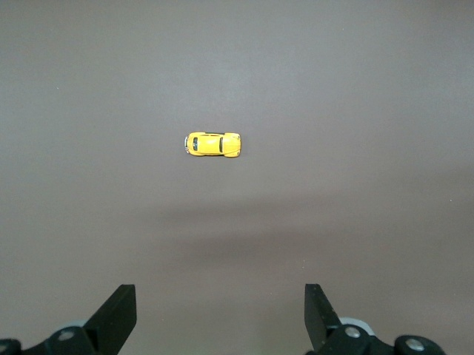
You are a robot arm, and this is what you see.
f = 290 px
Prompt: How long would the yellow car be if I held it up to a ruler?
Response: 4 inches

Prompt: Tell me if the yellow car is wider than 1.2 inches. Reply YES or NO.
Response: YES

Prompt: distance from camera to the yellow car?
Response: 22 inches

